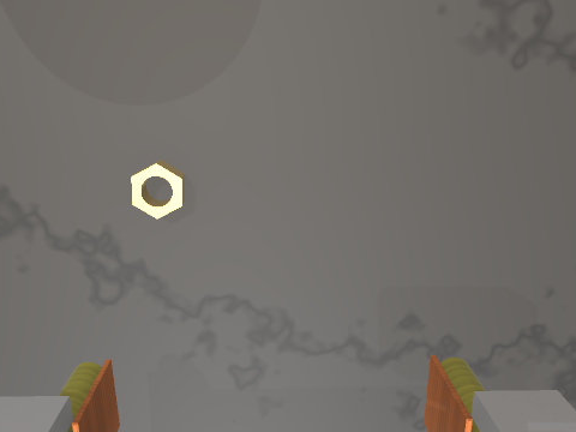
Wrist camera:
- Which of the two, the spot at (304,369) or the spot at (210,64), is further from the camera? Tell me briefly.
- The spot at (304,369) is further away.
- what is distance of the nut at (150,202) to the camera
Measure in centimetres. Tell me briefly.
- It's 16cm away.
- Depth reading at the spot at (64,76)? Measure in centimetres. Tell me briefly.
- 15cm from the camera.
- What's the depth of the spot at (495,9) in this frame? Measure in centimetres. Tell me briefly.
- Looks like 15cm.
- Based on this photo, what's the distance between the nut at (150,202) and the spot at (210,64)? Measure in centimetres. Tell me briefly.
- About 5cm apart.
- Estimate the true distance between the spot at (495,9) and the spot at (563,148). Measure in centimetres. Tell me briefly.
- That's roughly 5cm.
- Can you tell if the spot at (563,148) is more than 10cm away from the camera? Answer yes or no.
- Yes
- Estimate how far the spot at (64,76) lies from the spot at (207,184) in the physical scene. Measure in centimetres. Tell me briefly.
- Around 6cm.
